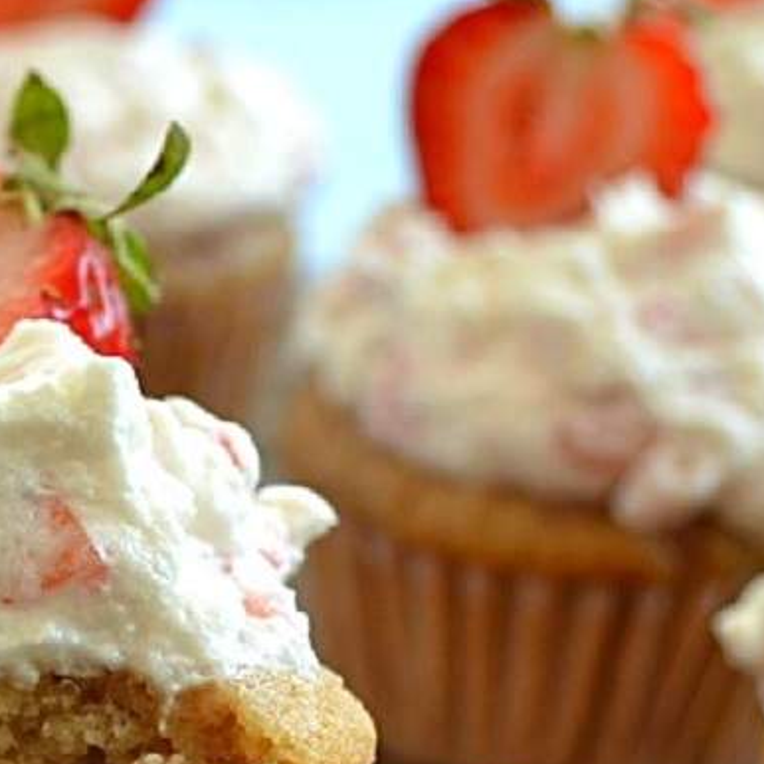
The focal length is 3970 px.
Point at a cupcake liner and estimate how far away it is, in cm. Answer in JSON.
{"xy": [535, 671], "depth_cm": 44.8}
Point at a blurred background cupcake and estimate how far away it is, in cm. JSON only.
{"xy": [97, 76], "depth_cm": 50.6}
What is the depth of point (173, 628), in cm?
30.1
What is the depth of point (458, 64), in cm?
46.4
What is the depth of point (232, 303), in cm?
51.8
